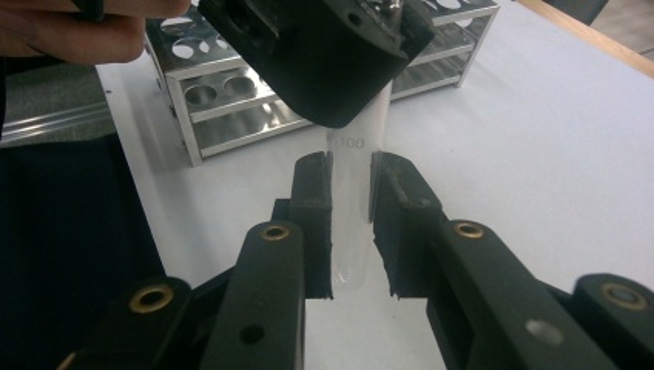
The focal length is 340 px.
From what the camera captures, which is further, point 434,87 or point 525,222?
point 434,87

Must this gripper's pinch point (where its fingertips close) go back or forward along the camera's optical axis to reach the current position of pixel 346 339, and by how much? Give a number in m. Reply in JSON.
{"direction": "forward", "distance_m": 0.052}

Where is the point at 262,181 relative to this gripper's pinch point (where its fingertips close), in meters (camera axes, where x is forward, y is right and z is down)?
(0.106, -0.050, -0.011)

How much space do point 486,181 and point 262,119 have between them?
0.164 m

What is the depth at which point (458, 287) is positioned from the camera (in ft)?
0.205

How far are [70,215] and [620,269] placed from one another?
0.359 m

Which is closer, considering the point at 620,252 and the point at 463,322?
the point at 463,322

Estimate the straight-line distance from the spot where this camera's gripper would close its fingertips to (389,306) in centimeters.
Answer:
8.9

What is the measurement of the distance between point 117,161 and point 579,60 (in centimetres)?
46.6

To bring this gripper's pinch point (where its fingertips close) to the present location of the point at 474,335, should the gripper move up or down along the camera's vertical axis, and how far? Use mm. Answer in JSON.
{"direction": "down", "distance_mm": 17}

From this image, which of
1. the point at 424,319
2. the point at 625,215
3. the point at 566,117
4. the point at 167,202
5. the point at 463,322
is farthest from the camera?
the point at 566,117

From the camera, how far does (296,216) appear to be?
3.04 inches

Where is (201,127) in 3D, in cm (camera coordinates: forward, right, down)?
(21.1, -7.9, -3.7)

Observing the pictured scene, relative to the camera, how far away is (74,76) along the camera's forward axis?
1.188 m

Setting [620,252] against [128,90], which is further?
[128,90]

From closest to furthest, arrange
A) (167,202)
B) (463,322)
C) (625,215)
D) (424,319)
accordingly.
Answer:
(463,322), (424,319), (167,202), (625,215)

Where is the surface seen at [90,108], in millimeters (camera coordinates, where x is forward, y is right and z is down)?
(1118, -793, -261)

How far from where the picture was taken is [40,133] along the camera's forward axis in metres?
1.051

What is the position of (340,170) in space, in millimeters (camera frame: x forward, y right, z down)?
(88, 4, -4)

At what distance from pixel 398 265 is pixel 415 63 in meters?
0.211

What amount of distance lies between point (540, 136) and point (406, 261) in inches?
10.20

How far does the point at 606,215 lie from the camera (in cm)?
23.3

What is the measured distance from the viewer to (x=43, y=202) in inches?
9.04

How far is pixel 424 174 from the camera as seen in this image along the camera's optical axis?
0.774ft

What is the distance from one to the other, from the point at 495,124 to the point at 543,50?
16.5 centimetres

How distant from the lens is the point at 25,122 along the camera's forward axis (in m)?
1.061

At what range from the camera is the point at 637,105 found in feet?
1.051
